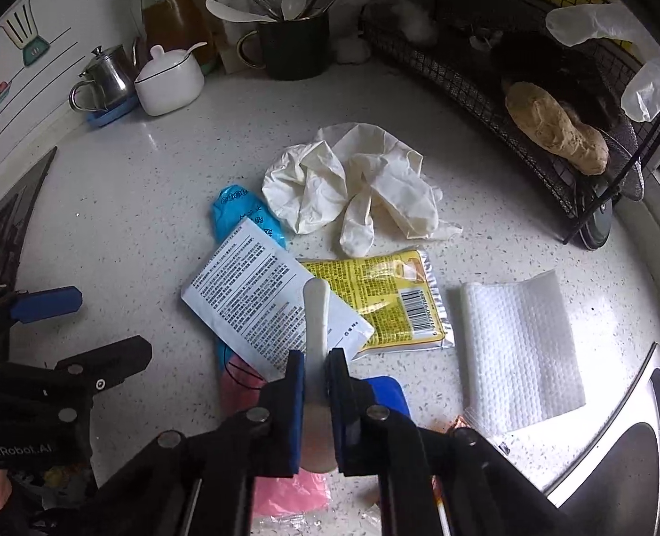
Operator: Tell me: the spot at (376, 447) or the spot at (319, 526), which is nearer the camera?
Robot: The spot at (376, 447) is nearer.
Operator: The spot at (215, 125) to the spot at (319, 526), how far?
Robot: Estimated: 34.4 cm.
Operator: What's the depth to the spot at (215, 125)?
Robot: Somewhere near 25.6 cm.
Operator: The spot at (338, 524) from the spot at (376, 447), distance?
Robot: 9.3 cm or so.
